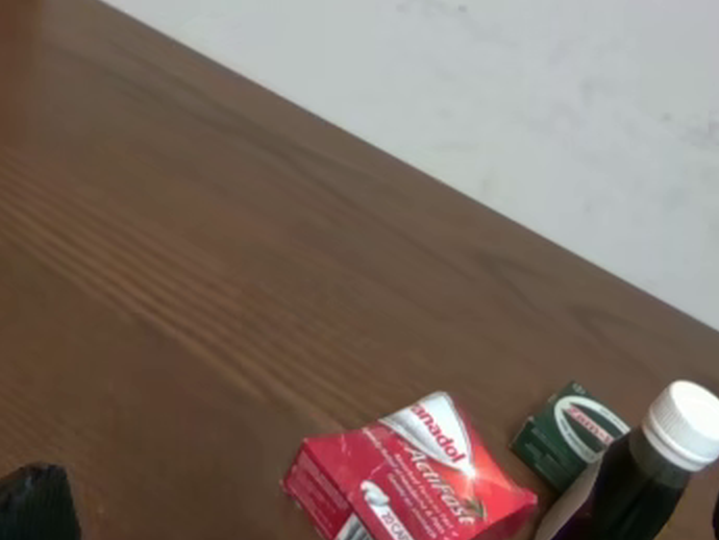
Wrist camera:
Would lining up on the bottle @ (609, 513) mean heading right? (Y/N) Y
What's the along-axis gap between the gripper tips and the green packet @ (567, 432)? 21 centimetres
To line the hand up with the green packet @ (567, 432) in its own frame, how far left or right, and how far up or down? 10 centimetres to the right and 17 centimetres down
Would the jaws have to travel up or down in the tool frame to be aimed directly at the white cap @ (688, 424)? down
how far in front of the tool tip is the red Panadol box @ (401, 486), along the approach 13 centimetres
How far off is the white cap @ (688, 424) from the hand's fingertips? 20 centimetres
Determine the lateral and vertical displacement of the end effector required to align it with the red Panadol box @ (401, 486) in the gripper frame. 1 centimetre to the right, then 13 centimetres down
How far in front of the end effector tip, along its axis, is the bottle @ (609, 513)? 13 centimetres
